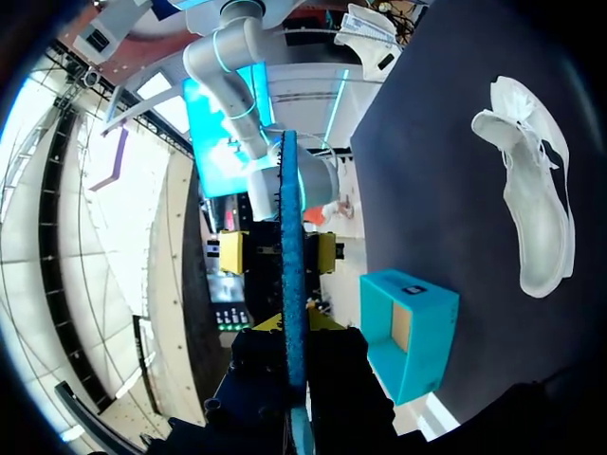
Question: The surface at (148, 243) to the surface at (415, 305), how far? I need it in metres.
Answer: Around 5.78 m

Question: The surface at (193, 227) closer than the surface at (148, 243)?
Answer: No

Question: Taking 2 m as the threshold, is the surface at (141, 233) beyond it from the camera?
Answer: Yes

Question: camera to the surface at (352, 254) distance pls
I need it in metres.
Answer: Around 4.11 m

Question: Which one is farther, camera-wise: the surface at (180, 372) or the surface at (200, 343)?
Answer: The surface at (200, 343)

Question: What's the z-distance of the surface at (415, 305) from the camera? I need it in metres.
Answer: Around 0.35 m

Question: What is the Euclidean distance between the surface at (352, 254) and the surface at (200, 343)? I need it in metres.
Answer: Around 5.63 m

